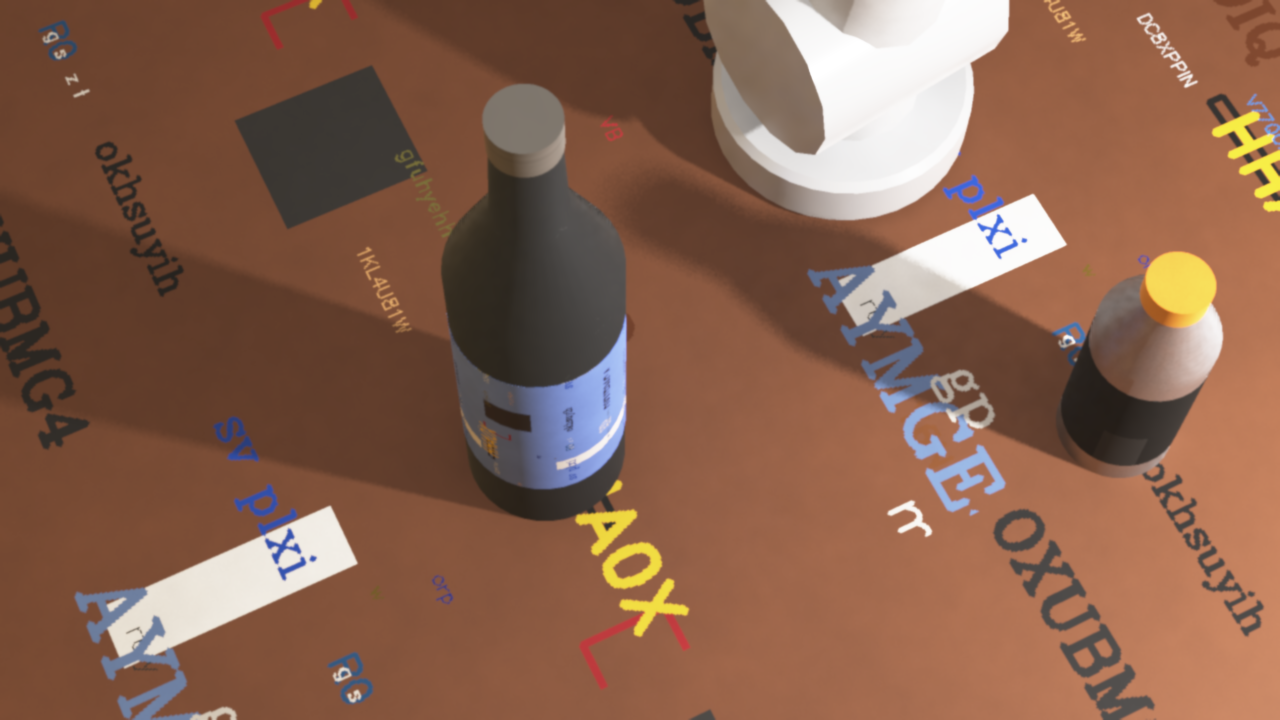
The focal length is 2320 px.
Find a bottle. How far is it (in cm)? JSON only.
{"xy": [1141, 367], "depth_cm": 101.8}
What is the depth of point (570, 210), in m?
0.905
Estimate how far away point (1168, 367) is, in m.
1.015
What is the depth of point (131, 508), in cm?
110.3
